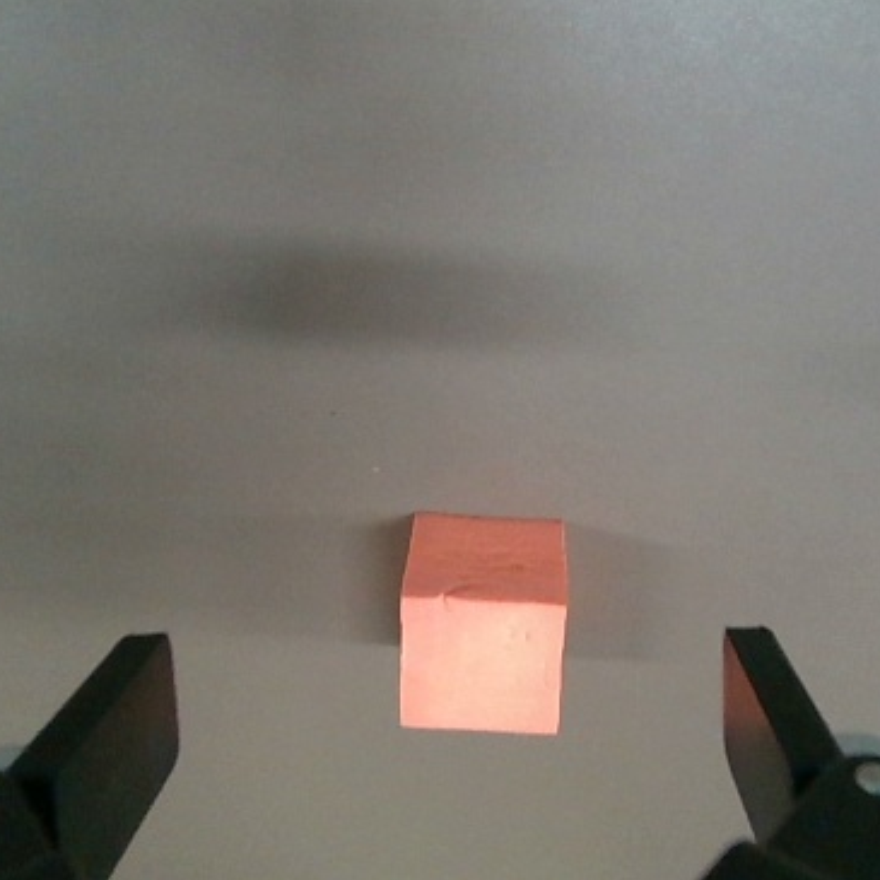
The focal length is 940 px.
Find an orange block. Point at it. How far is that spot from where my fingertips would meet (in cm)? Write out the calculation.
Where the fingertips would meet: at (451, 647), depth ≈ 16.4 cm
Orange block: at (485, 625), depth ≈ 34.2 cm
Forward = object depth − fingertip depth = 34.2 − 16.4 = 17.8 cm
Right of the fingertips ≈ 0.1 cm
Down from the fingertips ≈ 5.7 cm
Straight-line distance = √(forward² + right² + down²) = √(17.8² + 0.1² + 5.7²) = 18.7 cm
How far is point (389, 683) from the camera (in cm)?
42.2
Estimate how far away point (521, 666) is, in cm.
34.6
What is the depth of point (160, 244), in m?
0.353
